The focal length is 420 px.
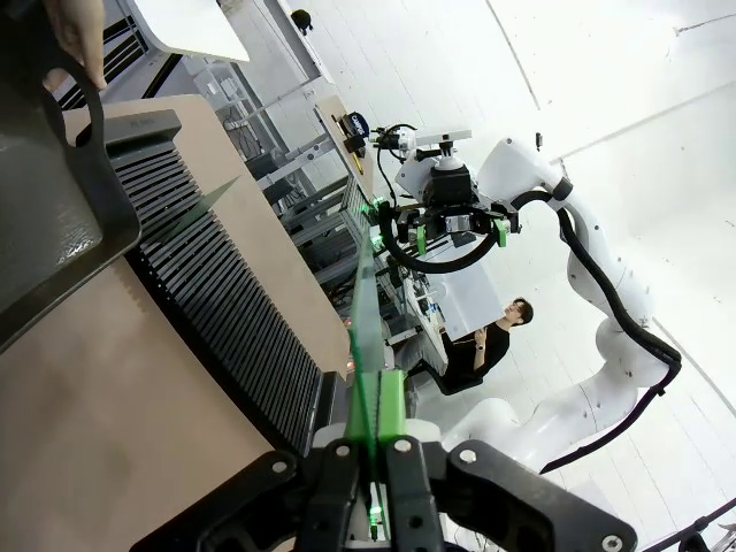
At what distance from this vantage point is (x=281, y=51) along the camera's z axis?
3.059m

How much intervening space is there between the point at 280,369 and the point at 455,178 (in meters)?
0.341

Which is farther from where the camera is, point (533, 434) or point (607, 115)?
point (607, 115)

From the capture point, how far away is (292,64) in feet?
10.222

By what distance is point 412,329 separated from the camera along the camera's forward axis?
102.74 inches

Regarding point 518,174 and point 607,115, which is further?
point 607,115

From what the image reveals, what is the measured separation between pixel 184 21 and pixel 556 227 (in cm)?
418.6

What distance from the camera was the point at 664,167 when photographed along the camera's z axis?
3609 millimetres

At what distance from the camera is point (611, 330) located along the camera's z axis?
0.669 metres

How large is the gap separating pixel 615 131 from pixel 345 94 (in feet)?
9.006

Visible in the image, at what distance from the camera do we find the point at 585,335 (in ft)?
12.169

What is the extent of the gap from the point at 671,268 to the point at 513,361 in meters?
1.887

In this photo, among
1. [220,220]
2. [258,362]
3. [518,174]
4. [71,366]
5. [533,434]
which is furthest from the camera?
[533,434]

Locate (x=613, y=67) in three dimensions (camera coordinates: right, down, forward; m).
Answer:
(2.424, -2.125, 3.230)

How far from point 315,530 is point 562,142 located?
435.5 cm

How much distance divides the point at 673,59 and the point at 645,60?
36.4 centimetres

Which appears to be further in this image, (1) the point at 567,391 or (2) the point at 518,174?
(1) the point at 567,391

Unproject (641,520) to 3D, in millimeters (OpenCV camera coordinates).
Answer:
(1770, 1545, 1967)

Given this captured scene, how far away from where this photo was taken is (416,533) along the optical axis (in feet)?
0.257

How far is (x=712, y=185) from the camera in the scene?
3591mm

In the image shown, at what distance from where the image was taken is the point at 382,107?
3640mm

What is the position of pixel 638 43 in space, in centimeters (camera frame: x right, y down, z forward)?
(269.2, -237.9, 302.4)

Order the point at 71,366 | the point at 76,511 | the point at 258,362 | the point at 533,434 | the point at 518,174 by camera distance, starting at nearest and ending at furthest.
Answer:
the point at 76,511, the point at 71,366, the point at 258,362, the point at 518,174, the point at 533,434
